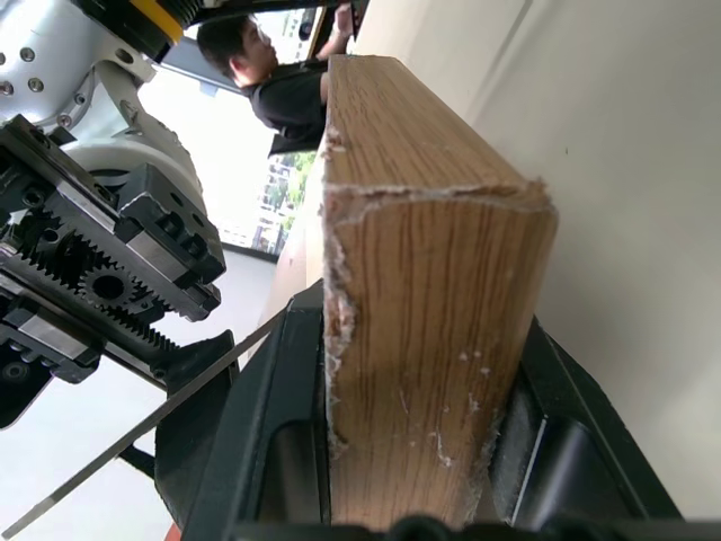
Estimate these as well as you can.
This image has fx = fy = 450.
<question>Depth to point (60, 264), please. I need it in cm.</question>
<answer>12.4 cm.</answer>
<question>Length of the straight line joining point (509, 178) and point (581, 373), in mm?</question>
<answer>33 mm.</answer>
